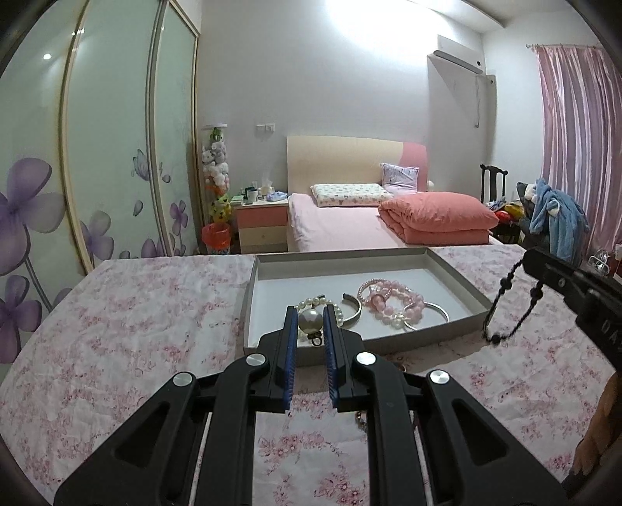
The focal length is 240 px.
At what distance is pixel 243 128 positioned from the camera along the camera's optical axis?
1.954 m

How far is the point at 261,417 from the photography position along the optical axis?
0.567 feet

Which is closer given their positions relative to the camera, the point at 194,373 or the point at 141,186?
the point at 194,373

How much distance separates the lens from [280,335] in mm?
93

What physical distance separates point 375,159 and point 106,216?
7.274ft

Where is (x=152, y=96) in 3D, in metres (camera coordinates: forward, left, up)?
(1.000, 0.979, 0.967)

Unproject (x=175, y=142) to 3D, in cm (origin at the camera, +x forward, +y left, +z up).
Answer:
(150.7, 104.3, 85.7)

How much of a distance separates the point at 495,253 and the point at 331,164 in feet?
6.164

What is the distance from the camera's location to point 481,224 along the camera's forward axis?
119.7 centimetres

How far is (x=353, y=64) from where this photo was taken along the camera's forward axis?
5.905 feet

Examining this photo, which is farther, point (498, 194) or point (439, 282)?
point (498, 194)

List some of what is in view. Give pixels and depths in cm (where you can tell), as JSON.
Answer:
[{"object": "large pearl pendant", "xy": [310, 322], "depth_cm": 12.3}, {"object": "silver bangle", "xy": [432, 311]}, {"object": "pink floral tablecloth", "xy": [136, 331], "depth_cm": 25.1}, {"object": "grey tray", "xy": [408, 339], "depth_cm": 23.3}]

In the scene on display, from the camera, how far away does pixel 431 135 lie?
2.186 meters

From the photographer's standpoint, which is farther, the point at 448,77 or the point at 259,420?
the point at 448,77

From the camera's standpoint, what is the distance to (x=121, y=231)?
0.930 m

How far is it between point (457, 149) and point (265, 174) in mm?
2234

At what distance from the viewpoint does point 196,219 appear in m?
2.039

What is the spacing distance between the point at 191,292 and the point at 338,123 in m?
2.195
